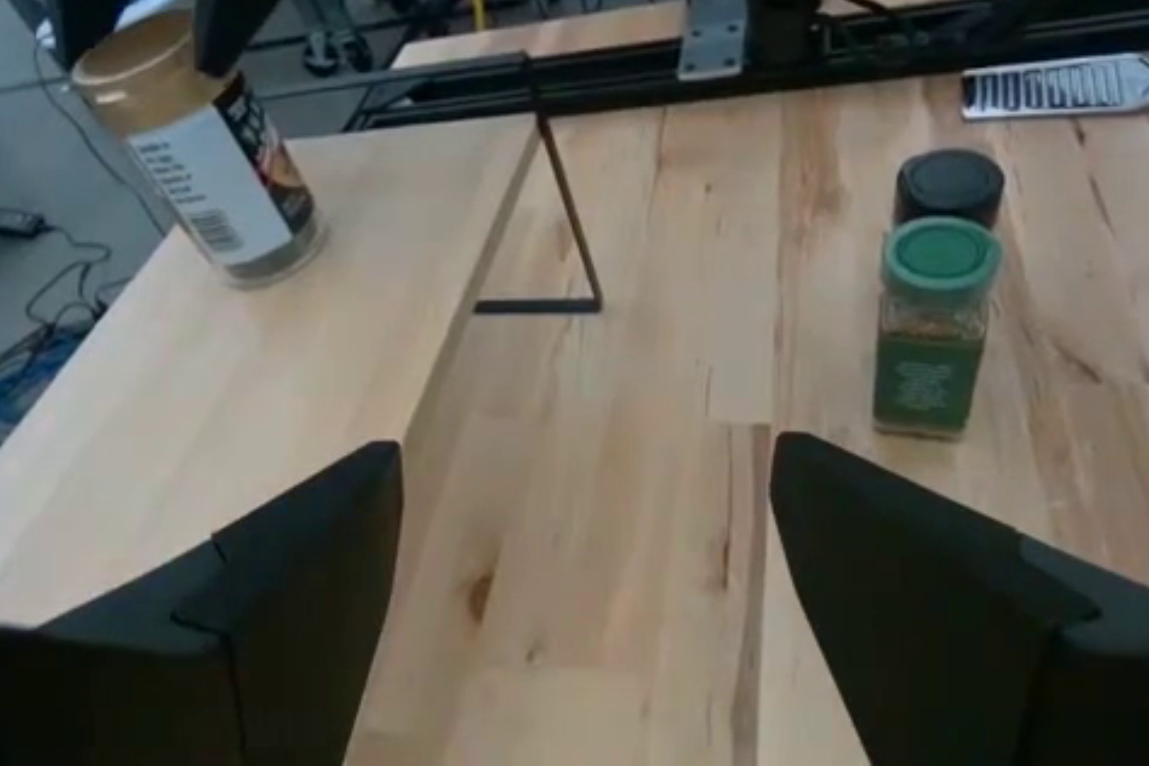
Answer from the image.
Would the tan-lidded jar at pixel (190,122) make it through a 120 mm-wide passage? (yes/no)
yes
